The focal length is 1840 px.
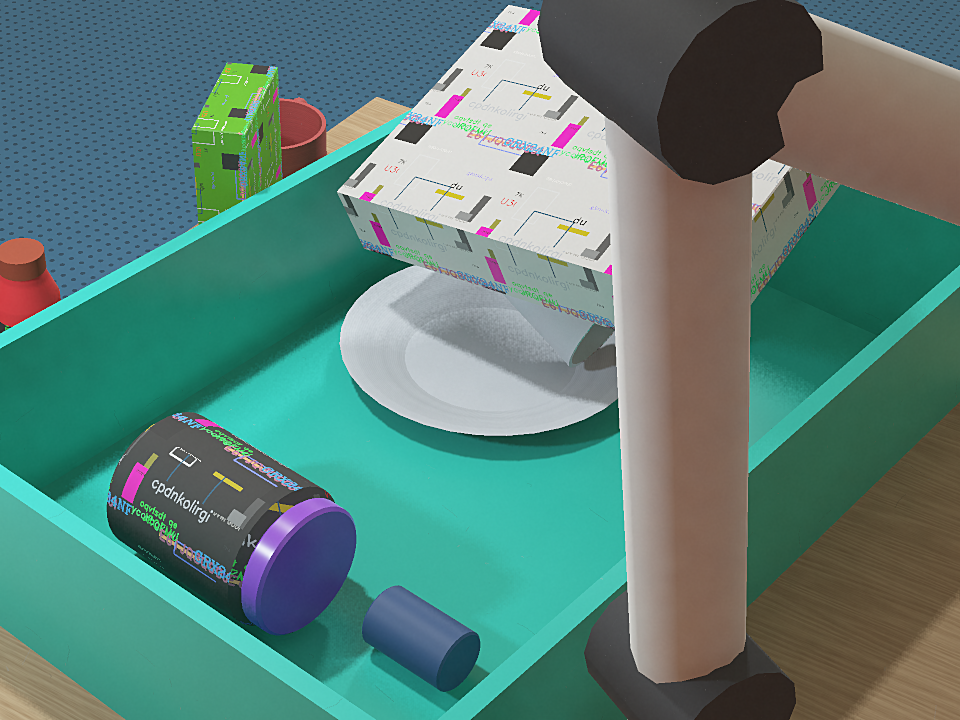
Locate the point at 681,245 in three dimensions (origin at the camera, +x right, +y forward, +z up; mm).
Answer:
(70, 635, 40)

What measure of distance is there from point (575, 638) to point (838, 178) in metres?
0.352

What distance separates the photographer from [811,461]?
106.9cm

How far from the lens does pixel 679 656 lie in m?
0.778

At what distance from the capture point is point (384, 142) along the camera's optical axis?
4.066 ft

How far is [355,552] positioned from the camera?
1.109 metres

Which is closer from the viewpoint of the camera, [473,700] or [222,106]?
[473,700]

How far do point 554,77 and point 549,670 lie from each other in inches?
18.76

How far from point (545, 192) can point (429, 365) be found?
0.544 ft

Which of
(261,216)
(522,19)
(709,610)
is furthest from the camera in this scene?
(522,19)

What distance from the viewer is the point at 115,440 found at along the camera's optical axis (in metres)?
1.184

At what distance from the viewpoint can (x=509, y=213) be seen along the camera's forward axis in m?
1.151

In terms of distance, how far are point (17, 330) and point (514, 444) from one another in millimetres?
324

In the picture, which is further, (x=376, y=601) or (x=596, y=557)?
(x=596, y=557)

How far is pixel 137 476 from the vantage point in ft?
3.427

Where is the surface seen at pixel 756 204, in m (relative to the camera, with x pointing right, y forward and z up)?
(0.164, 1.089, 0.092)

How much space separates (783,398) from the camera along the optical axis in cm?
124.2
